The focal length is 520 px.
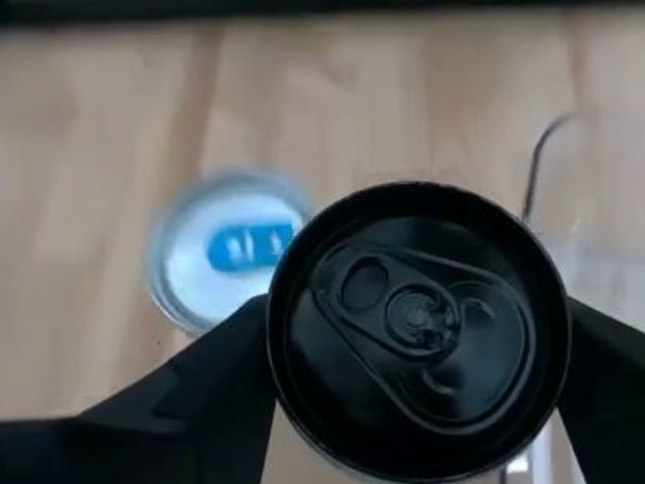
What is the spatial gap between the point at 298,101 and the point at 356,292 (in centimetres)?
26.8

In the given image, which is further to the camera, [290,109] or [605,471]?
[290,109]

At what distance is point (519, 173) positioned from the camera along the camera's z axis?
0.298 metres

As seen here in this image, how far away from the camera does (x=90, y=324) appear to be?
0.294 metres

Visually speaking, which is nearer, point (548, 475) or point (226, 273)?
point (226, 273)

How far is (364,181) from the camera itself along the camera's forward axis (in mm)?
309

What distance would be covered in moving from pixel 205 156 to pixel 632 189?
0.258 meters

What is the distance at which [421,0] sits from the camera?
14.16 inches

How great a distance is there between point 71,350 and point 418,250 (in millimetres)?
250

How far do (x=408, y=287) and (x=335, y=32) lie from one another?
0.313 m

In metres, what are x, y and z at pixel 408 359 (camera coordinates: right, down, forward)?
(0.015, 0.020, 0.090)

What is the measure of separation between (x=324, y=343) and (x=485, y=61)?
0.991 ft

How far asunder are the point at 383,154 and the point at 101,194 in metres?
0.175

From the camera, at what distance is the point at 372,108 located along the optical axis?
332 millimetres

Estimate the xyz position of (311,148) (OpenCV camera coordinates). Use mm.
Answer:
(-6, -59, 325)

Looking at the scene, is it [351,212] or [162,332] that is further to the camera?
[162,332]

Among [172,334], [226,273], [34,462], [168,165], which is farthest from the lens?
[168,165]

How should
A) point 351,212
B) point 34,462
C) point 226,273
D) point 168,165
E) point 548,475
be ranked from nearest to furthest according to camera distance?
point 34,462
point 351,212
point 226,273
point 548,475
point 168,165

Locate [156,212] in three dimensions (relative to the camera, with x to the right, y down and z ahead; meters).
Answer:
(-0.099, -0.018, 0.319)

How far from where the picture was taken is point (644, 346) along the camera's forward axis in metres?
0.078

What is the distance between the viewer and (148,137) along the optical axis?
0.345m

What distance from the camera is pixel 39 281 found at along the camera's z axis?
31.0cm

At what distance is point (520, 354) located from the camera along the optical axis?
8.8 centimetres
